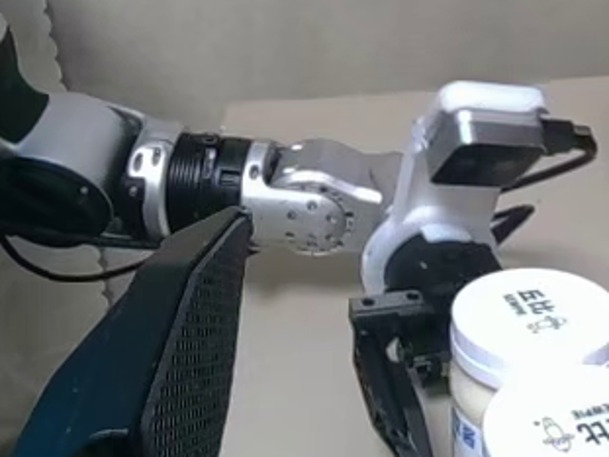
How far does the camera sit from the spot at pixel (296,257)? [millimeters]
The spot at pixel (296,257) sits about 480 mm away.
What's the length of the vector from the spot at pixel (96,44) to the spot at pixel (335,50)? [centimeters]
It comes to 29.8 cm.
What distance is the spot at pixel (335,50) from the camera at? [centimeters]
Looks like 96.6 cm.
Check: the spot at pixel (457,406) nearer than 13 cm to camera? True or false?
false
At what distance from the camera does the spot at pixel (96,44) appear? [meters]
Somewhere near 0.995 m.
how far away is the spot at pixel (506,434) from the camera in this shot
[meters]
Approximately 0.194 m.
